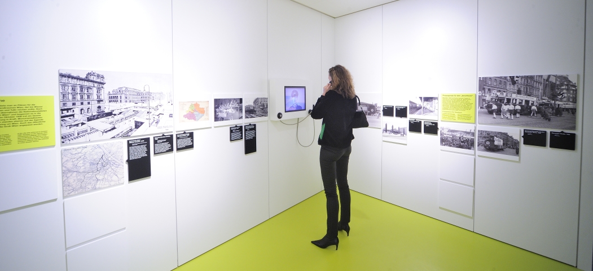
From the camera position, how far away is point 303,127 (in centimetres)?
441

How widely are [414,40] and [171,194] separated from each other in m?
3.63

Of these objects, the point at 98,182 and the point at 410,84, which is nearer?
the point at 98,182

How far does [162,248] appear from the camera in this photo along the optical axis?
266 centimetres

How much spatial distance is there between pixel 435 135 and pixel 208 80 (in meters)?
2.97

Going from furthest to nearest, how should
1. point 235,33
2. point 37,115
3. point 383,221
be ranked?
point 383,221 > point 235,33 > point 37,115

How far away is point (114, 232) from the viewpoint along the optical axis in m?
2.32

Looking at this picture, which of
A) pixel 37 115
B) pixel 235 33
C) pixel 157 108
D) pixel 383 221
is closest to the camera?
pixel 37 115

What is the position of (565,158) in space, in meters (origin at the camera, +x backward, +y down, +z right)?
(-2.80, 0.23, 2.67)

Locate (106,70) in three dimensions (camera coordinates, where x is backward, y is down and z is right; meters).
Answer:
(-2.21, -0.51, -1.48)

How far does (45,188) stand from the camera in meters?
1.97

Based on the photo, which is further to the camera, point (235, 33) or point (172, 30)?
point (235, 33)

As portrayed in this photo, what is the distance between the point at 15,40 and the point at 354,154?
4262 millimetres

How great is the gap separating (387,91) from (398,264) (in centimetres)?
249

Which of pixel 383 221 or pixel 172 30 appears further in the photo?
pixel 383 221

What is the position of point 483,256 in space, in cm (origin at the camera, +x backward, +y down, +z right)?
(-297, 128, 196)

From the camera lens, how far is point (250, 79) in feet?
11.4

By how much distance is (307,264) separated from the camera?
113 inches

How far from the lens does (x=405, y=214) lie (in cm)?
405

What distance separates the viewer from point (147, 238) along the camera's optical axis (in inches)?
101

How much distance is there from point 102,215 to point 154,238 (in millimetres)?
530

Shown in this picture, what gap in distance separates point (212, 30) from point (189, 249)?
228 cm

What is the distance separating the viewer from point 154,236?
8.54ft
